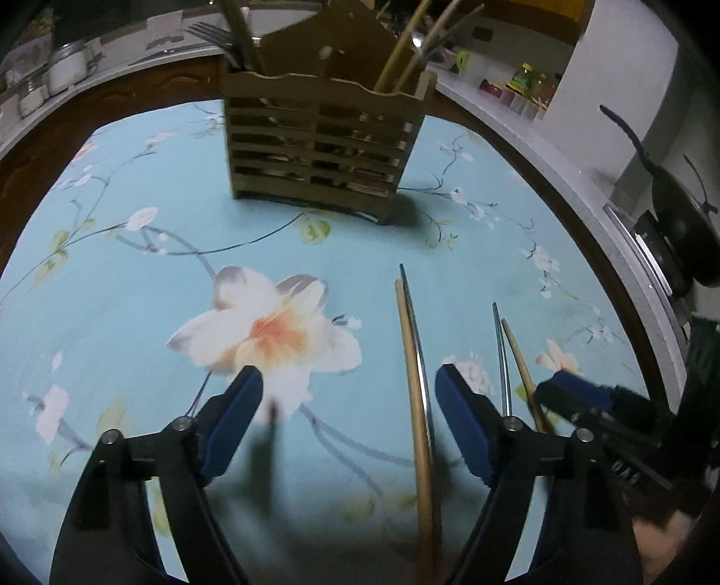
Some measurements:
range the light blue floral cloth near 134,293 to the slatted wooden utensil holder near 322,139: 0.173 m
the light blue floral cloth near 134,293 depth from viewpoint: 0.154 m
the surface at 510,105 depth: 0.712 m
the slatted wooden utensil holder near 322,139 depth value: 0.177 m
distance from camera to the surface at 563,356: 0.194 m
